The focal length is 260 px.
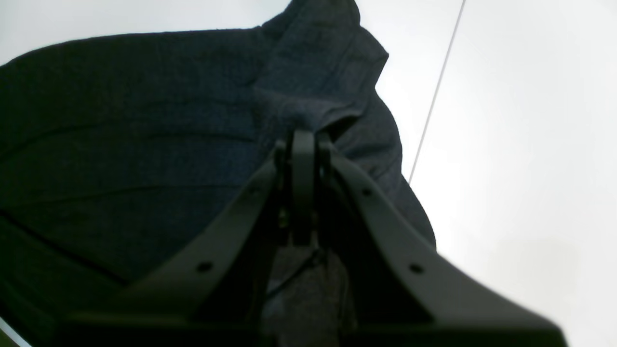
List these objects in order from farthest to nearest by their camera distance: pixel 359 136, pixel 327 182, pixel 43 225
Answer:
pixel 43 225, pixel 359 136, pixel 327 182

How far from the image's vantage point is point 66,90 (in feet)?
0.689

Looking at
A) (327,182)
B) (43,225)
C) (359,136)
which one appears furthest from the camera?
(43,225)

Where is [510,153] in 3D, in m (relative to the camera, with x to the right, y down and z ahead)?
(0.140, -0.015, 0.183)

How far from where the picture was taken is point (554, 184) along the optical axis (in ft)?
0.594

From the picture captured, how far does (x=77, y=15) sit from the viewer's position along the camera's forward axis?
0.731 feet

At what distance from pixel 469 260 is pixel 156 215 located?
243 mm

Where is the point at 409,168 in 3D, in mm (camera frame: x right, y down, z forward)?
(73, -4, 193)

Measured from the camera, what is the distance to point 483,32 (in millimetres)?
178

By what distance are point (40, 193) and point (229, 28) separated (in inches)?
8.43

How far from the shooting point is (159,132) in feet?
0.670

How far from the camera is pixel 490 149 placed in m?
0.184

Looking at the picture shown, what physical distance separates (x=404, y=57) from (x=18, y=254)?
1.207ft

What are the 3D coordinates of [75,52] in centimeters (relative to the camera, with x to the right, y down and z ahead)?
(-18.6, -9.6, 20.7)

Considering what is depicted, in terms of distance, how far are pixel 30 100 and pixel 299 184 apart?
0.265 m

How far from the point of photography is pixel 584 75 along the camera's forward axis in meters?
0.173

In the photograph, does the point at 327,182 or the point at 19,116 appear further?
the point at 19,116

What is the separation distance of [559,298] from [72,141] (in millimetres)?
394

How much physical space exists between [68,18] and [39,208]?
16.7cm

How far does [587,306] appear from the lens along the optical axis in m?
0.185

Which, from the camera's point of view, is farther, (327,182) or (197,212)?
(197,212)

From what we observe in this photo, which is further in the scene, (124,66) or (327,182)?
(124,66)

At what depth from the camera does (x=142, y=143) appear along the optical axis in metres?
0.207
